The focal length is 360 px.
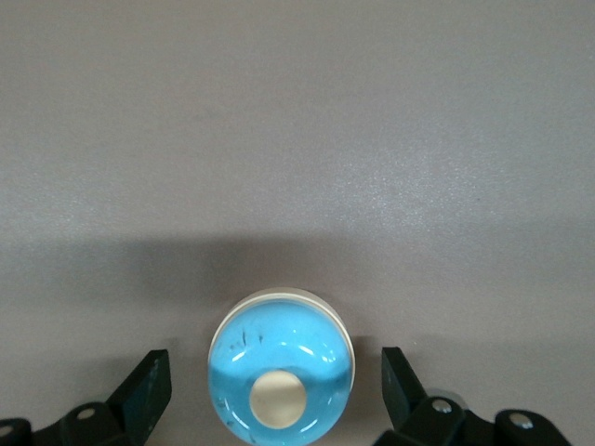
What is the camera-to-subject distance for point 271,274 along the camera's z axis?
0.166 m

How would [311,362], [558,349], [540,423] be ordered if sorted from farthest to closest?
[558,349] → [311,362] → [540,423]

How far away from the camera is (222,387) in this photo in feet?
0.441

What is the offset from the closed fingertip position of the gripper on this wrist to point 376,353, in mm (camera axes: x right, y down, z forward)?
(46, 0, 1)

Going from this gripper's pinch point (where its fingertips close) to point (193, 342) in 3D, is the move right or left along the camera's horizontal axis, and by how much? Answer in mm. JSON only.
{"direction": "left", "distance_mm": 38}

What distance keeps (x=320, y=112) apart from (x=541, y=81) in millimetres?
102

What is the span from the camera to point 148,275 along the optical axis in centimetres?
16.7

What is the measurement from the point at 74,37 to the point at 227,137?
8.8 cm

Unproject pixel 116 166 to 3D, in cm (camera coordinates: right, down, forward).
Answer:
(-8.6, -2.7, 16.8)

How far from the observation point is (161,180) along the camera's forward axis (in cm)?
16.8

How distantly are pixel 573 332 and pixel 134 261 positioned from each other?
20.4cm

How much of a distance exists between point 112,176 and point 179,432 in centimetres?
12.4

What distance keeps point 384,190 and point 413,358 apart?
0.258 feet

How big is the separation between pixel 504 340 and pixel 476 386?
0.96 inches

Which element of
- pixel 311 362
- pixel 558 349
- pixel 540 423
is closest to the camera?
pixel 540 423

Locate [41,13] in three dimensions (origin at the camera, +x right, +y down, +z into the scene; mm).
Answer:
(-122, -100, 169)

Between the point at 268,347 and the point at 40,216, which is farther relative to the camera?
the point at 40,216

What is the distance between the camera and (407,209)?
6.49 inches

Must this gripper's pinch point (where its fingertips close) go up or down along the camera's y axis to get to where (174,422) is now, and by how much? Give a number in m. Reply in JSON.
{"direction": "down", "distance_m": 0.033}

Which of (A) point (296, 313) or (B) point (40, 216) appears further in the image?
(B) point (40, 216)

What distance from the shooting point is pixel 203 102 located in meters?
0.167

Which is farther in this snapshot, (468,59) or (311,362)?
(468,59)

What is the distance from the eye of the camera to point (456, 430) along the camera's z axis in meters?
0.094

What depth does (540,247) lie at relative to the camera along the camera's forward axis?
0.535 ft

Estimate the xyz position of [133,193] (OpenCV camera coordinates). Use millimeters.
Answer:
(-78, -14, 168)

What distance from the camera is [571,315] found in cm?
16.2

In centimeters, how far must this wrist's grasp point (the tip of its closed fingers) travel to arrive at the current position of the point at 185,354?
4.3
